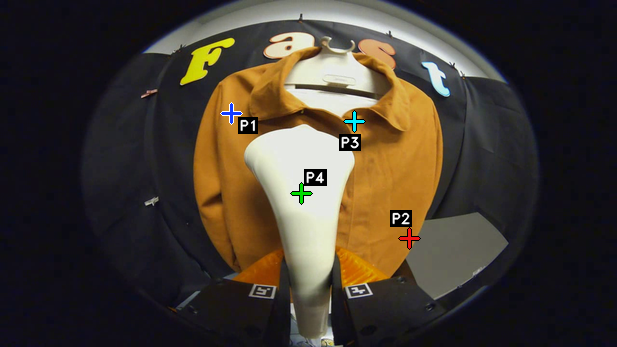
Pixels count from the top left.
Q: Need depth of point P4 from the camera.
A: The camera is 100 mm from point P4.
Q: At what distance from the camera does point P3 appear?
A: The camera is 189 mm from point P3.
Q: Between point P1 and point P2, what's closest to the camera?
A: Point P1, I think.
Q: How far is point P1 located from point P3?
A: About 172 mm.
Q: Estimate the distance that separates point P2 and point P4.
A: It's about 251 mm.
